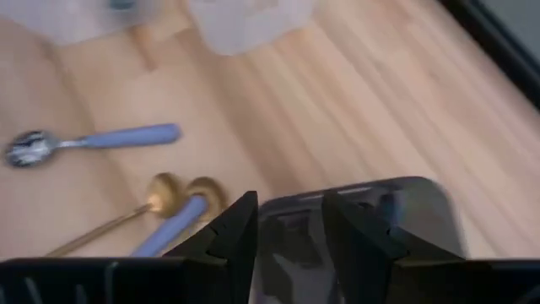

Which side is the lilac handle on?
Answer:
Left
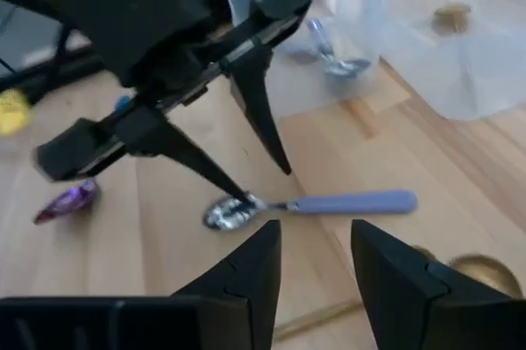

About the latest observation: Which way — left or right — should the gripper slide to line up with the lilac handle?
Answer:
Right
